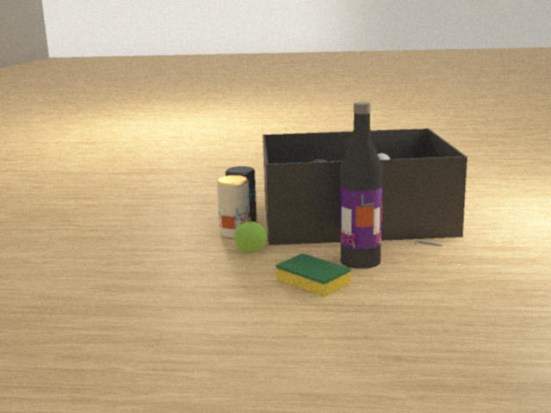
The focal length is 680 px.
[request] what is distance of the can @ column 232, row 204 to the camera
In cm, please. Reply in plain English.
[reply] From the viewpoint of this photo, the can @ column 232, row 204 is 140 centimetres away.
[request] I need the actual distance from the can @ column 232, row 204 to the sponge @ column 313, row 274, not the on-screen one. In cm, please. Reply in plain English.
[reply] Measured point to point, the can @ column 232, row 204 and the sponge @ column 313, row 274 are 31 centimetres apart.
[request] Along the viewing direction, how far away is the point at column 139, row 223? In cm, please. Reply in plain English.
[reply] The distance from the camera to the point at column 139, row 223 is 155 centimetres.
[request] The point at column 137, row 363 or the sponge @ column 313, row 274: which one is nearer the camera? Reply in plain English.
[reply] Of the point at column 137, row 363 and the sponge @ column 313, row 274, the lower depth value goes to the point at column 137, row 363.
[request] which of the point at column 222, row 181 and the point at column 145, row 300 does the camera see from farther away
Reply in plain English.
[reply] Between the point at column 222, row 181 and the point at column 145, row 300, the object deeper in the scene is the point at column 222, row 181.
[request] How far back from the lens is the bottle @ column 361, row 196? In cm, please. Reply in plain English.
[reply] Seen from the camera, the bottle @ column 361, row 196 lies at a depth of 121 centimetres.
[request] From this vantage point, how far off is the point at column 286, row 244? In cm, please. Reply in plain English.
[reply] The distance between the camera and the point at column 286, row 244 comes out to 139 centimetres.
